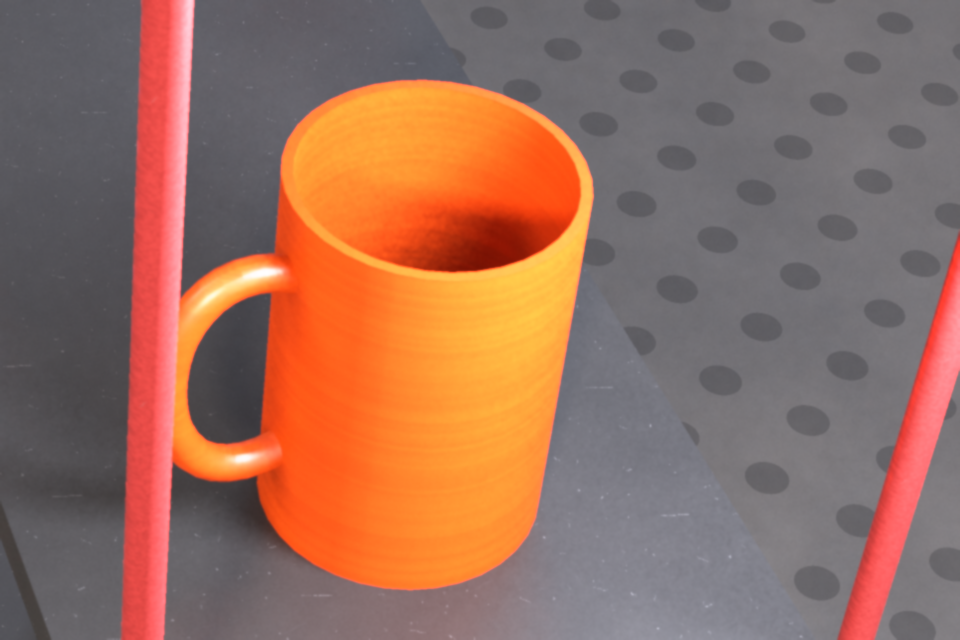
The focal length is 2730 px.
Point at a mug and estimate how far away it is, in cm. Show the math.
Location: (399, 354)
Opposite edges: (328, 570), (416, 81)
Size in the image = √((416 − 328)² + (570 − 81)²) = 497 px
Physical size ≈ 13.4 cm
Distance = focal length × physical size ÷ size in the image = 2730 × 13.4 ÷ 497 = 73.6 cm
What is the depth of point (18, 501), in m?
0.75
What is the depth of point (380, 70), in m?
0.91
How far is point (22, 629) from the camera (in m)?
1.07
